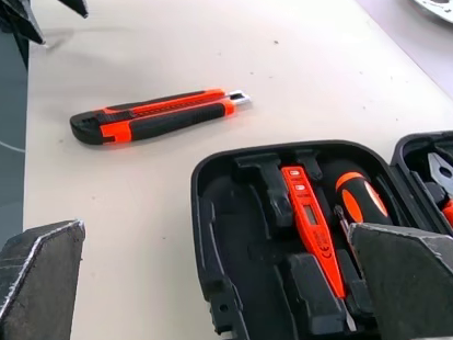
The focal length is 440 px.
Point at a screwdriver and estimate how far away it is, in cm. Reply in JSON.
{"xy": [137, 121], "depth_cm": 34.0}
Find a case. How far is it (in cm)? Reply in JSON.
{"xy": [268, 295], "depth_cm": 25.7}
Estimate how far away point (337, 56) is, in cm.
42.3
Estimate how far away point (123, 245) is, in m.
0.277
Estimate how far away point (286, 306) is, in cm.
25.3
